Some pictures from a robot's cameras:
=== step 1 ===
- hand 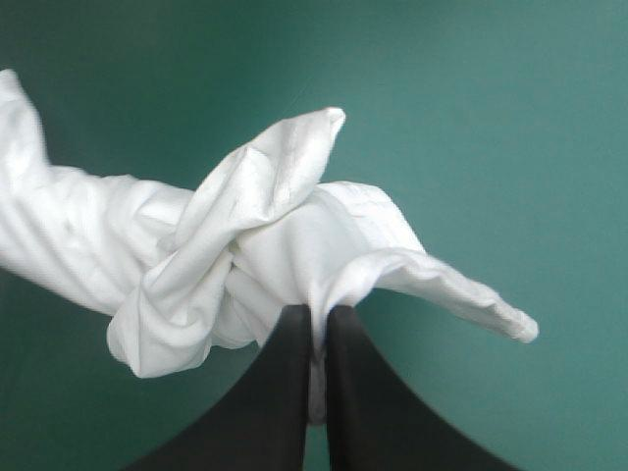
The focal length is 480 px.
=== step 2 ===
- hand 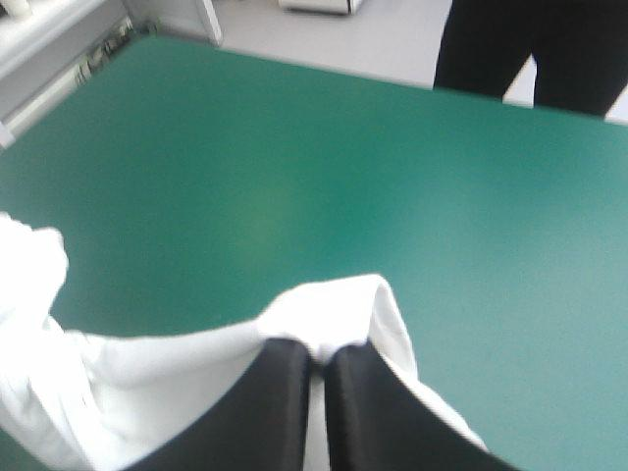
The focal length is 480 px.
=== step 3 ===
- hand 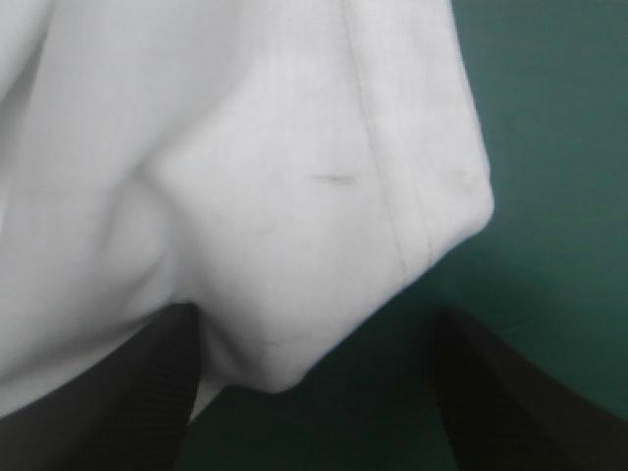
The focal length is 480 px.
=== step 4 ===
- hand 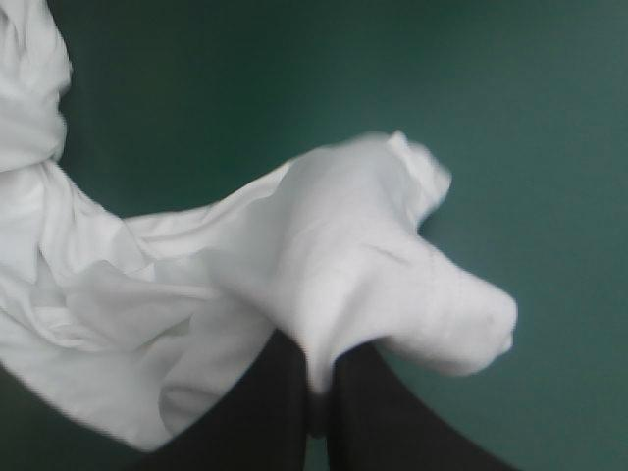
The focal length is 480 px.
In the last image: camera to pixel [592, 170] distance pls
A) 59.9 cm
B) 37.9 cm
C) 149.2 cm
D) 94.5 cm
B
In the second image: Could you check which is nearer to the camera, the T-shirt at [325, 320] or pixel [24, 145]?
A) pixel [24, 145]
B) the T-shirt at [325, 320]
B
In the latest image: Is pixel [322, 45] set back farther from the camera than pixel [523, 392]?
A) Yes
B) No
A
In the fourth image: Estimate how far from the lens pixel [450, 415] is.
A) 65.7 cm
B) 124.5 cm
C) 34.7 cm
C
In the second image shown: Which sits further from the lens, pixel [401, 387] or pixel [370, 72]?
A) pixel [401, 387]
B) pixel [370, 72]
B
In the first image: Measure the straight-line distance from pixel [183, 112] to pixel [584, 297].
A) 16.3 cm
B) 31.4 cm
B
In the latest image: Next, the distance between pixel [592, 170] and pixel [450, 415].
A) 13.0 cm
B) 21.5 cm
B
